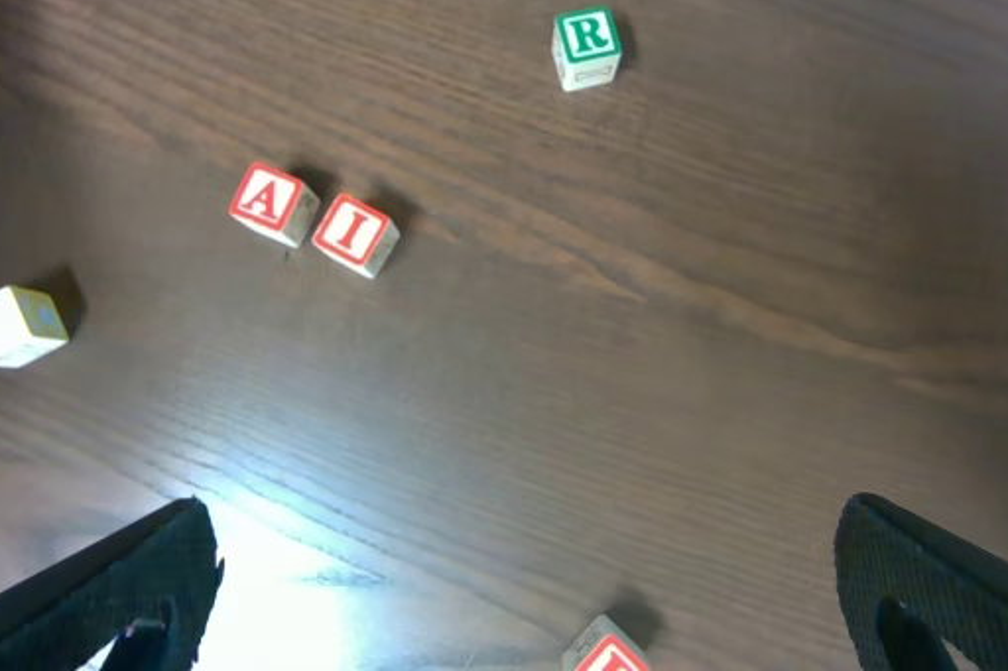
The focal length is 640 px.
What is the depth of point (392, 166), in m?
0.359
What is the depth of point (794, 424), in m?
0.338
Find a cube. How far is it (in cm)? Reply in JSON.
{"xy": [266, 197], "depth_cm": 32.5}
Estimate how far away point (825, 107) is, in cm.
36.5
